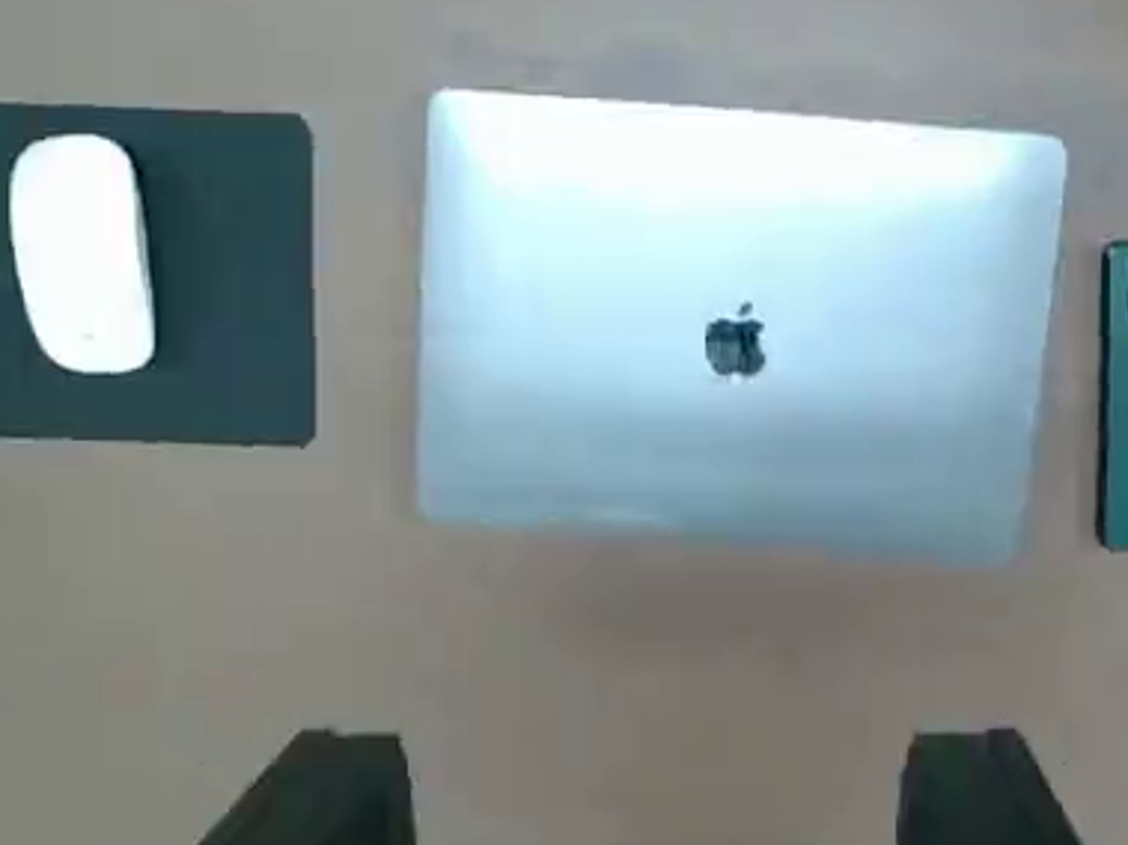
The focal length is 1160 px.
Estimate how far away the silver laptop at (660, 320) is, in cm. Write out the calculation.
Real size: about 30.2 cm
Opposite edges: (423, 302), (1043, 351)
Size in pixels = sqrt((1043 - 423)^2 + (351 - 302)^2) = 622 px
Distance from the camera = focal length * real size / size in pixels = 1160 * 30.2 / 622 = 56.3 cm
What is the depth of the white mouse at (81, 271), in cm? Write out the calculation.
Real size: about 11.4 cm
Opposite edges: (68, 134), (92, 374)
Size in pixels = sqrt((92 - 68)^2 + (374 - 134)^2) = 241 px
Distance from the camera = focal length * real size / size in pixels = 1160 * 11.4 / 241 = 54.9 cm
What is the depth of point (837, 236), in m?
0.55
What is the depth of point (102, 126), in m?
0.55
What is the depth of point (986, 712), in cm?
60.4
